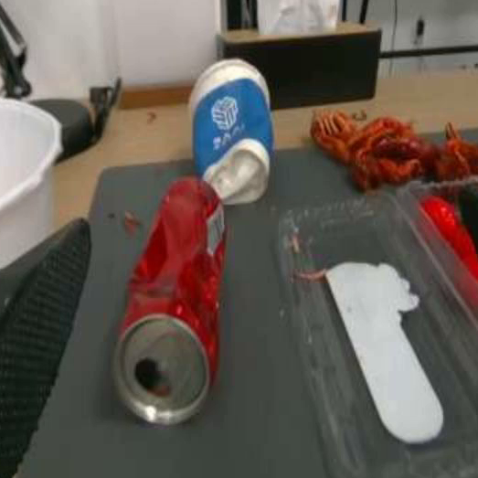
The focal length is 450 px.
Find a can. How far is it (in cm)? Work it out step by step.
Position in the image: (176, 293)
Edge pixels: (128, 290), (219, 310)
Apparent size = √((219 − 128)² + (310 − 290)²) = 93 px
Real size ≈ 5.5 cm
Depth = focal length × real size ÷ apparent size = 450 × 5.5 ÷ 93 = 26.6 cm
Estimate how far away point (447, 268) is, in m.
0.301
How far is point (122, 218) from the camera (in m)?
0.426
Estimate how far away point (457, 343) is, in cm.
27.2
